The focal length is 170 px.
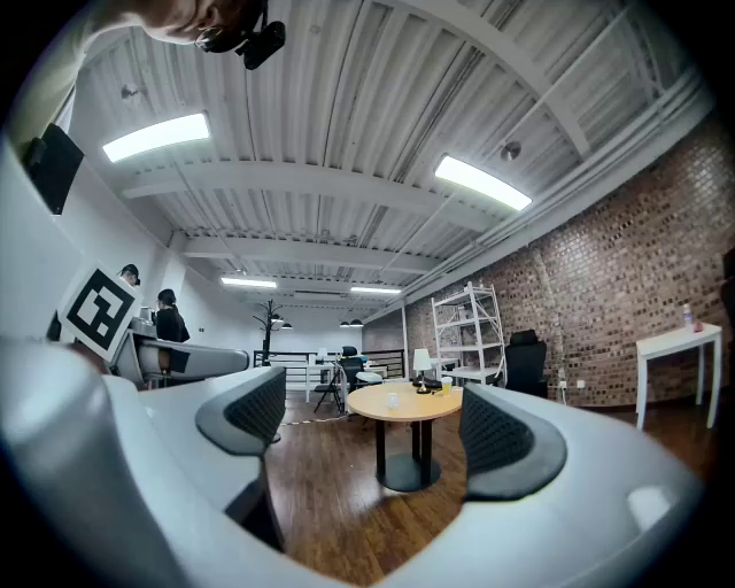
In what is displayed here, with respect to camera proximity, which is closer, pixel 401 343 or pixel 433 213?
pixel 433 213

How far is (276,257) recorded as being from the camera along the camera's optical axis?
277.6 cm

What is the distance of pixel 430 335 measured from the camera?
13.846 ft

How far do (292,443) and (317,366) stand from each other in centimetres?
178.1

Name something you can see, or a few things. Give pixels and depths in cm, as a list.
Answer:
- round table (405, 402): 111.9 cm

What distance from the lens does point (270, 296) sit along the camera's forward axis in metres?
5.452

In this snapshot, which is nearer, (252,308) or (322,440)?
(322,440)

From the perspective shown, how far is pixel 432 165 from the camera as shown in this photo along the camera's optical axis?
1.601 m

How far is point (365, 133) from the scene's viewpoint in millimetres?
1283

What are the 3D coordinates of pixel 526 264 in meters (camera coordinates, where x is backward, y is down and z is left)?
(-2.012, -0.375, -2.306)

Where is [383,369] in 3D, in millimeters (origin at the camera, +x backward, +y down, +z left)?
(-2968, 1430, -252)

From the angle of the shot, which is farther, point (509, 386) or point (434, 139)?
point (509, 386)

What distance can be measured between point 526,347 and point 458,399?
4.214 ft

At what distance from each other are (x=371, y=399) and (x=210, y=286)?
16.227ft

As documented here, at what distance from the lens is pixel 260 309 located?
227.38 inches

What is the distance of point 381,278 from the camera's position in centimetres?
481.1

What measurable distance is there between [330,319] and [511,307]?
5.141 meters

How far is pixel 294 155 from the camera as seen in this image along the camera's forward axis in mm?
1447
